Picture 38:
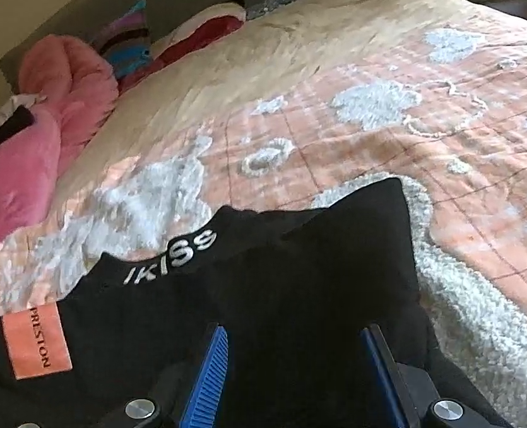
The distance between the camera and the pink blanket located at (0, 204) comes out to 633 millimetres.
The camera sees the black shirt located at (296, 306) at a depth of 215 millimetres.
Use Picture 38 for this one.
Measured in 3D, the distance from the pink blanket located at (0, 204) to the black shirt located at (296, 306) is 685 millimetres.
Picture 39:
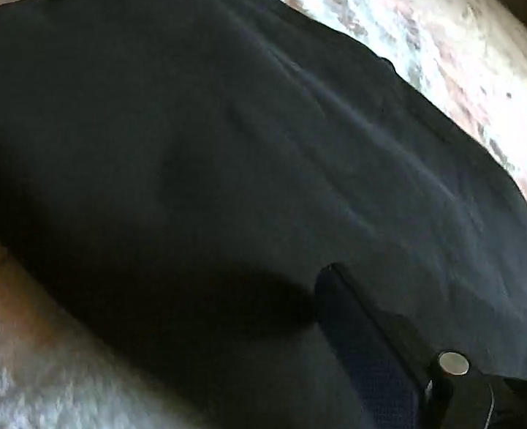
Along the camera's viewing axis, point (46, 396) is 96 millimetres out.
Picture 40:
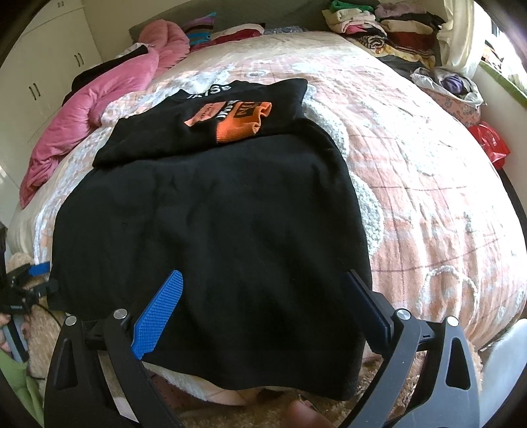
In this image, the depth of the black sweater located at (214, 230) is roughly 161 millimetres.
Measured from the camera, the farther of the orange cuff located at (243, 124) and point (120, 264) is the orange cuff located at (243, 124).
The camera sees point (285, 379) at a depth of 104 millimetres.
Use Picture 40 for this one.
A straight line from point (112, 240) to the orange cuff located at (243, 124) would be 200 millimetres long.
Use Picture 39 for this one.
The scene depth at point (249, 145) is 147 millimetres.
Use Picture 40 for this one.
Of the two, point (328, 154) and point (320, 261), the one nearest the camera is point (320, 261).
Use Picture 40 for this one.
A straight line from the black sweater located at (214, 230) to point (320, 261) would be 86 millimetres long.
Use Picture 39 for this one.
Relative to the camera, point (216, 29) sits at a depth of 174 millimetres.
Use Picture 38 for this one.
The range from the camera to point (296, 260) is 241 millimetres.
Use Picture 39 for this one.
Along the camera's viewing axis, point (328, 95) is 198 millimetres out.
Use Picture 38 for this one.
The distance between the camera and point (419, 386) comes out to 82 millimetres.
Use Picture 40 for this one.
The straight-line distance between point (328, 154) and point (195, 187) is 132 millimetres.
